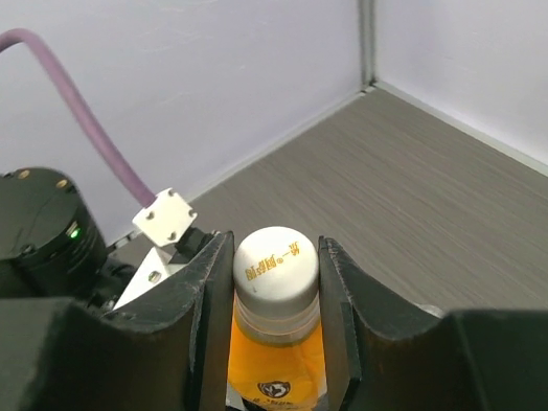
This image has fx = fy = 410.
| lens-to-cap seen at (x=275, y=265) distance | 130 millimeters |
| deeper of the point at (x=438, y=279) and the point at (x=165, y=175) | the point at (x=165, y=175) |
| viewer distance to the point at (x=457, y=72) | 755 millimeters |
| foreground pick, the point at (x=315, y=154) vs the point at (x=92, y=26) | the point at (x=92, y=26) |
| nearest to cam (the point at (x=176, y=318)|the point at (x=319, y=225)) | the point at (x=176, y=318) |
| point-to-point distance the point at (x=165, y=175)–the cap seen at (x=275, y=265) | 711 millimeters |
